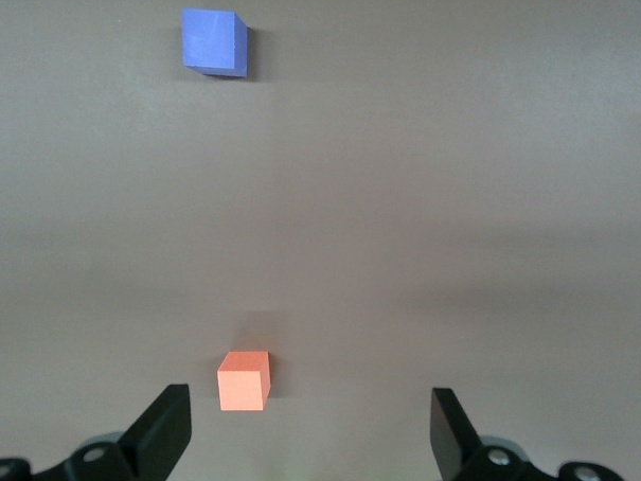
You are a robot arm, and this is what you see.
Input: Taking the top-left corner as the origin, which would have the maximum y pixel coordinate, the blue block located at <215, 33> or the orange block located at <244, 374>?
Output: The orange block.
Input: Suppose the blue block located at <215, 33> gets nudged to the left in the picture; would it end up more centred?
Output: No.
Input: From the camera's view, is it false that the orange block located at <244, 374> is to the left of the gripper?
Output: No.
